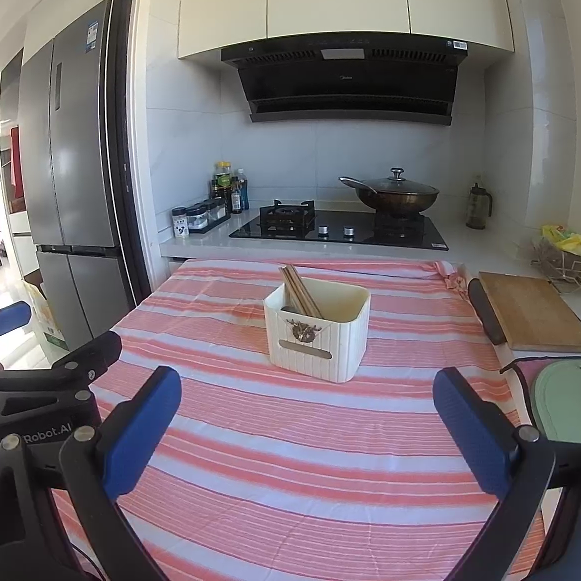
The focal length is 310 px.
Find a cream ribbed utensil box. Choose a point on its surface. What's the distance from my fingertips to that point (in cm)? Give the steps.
Where the fingertips would meet: pixel (308, 361), depth ≈ 12.9 cm
Cream ribbed utensil box: pixel (319, 336), depth ≈ 46.8 cm
Ahead = object depth - fingertip depth = 46.8 - 12.9 = 33.9 cm
Right of the fingertips ≈ 2.0 cm
Down from the fingertips ≈ 5.6 cm
Total distance = sqrt(ahead^2 + right^2 + down^2) = sqrt(33.9^2 + 2.0^2 + 5.6^2) = 34.4 cm
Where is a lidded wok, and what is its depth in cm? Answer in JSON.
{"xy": [399, 196], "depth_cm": 95.3}
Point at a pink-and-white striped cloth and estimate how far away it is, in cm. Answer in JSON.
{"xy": [291, 451], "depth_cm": 37.1}
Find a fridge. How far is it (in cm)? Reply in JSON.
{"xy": [71, 181], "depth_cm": 95.7}
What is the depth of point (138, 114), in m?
0.796
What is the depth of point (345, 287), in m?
0.558
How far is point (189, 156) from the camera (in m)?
1.141
